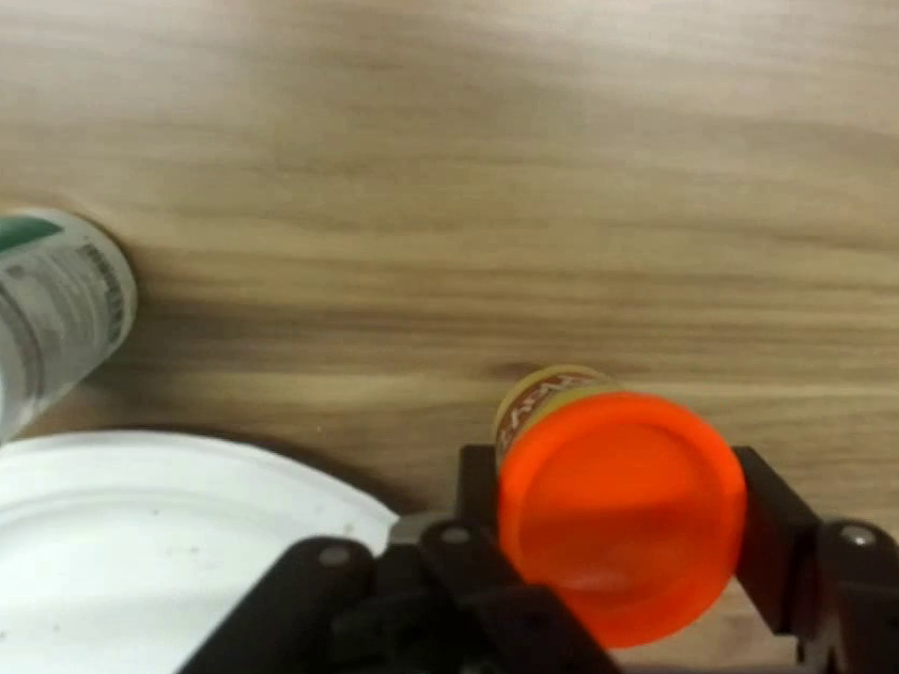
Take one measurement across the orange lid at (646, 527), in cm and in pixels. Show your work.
Physical span ≈ 5.1 cm
Edge pixels: (530, 429), (722, 591)
Apparent span = √((722 − 530)² + (591 − 429)²) = 251 px
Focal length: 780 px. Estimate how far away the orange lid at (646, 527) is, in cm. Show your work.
Depth = focal length × physical span ÷ apparent span = 780 × 5.1 ÷ 251 = 15.8 cm
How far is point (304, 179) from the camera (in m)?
0.195
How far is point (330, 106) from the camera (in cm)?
19.0
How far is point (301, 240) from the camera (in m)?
0.200
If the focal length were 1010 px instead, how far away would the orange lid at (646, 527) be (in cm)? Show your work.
Depth = focal length × physical span ÷ apparent span = 1010 × 5.1 ÷ 251 = 20.5 cm
